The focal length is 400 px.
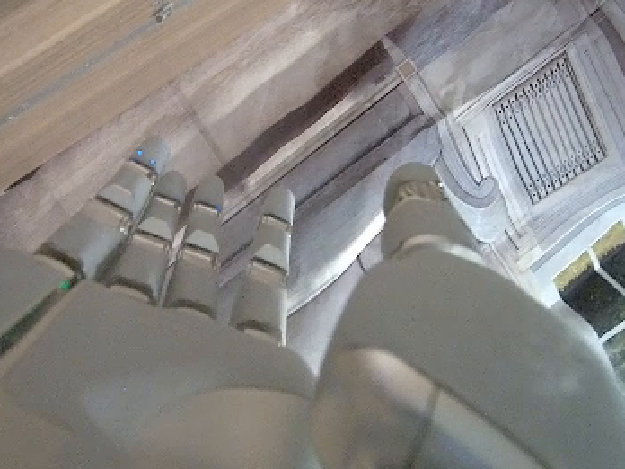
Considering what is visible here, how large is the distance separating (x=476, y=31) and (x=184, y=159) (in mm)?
496

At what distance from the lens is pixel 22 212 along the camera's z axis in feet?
1.72

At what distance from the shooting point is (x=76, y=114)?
418mm

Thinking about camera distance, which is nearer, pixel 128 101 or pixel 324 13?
pixel 128 101

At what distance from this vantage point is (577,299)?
82.7 centimetres

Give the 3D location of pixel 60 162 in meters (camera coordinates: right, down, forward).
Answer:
(-0.381, -0.101, 0.533)

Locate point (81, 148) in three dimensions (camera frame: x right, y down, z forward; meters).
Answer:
(-0.349, -0.121, 0.540)

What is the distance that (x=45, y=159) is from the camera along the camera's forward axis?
1.660 feet

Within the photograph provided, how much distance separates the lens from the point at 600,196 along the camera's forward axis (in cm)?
82.1

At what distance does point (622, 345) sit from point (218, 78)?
801 millimetres

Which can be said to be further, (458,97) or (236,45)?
(458,97)

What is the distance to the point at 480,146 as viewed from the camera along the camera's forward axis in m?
0.72

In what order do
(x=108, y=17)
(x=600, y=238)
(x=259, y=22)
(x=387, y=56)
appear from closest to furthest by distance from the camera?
(x=108, y=17) < (x=259, y=22) < (x=387, y=56) < (x=600, y=238)

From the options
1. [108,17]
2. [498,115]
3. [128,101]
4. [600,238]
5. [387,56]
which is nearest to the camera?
[108,17]

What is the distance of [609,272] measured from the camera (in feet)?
2.78

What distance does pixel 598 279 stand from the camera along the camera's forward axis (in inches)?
33.08

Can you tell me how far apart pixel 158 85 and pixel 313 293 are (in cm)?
37.8

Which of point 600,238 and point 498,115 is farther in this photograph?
point 600,238

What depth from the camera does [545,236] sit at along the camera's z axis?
804 millimetres

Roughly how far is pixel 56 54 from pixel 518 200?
2.432 feet

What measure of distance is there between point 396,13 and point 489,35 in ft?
0.49

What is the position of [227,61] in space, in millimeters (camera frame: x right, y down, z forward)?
(-134, -248, 595)

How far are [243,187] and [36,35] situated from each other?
409 mm
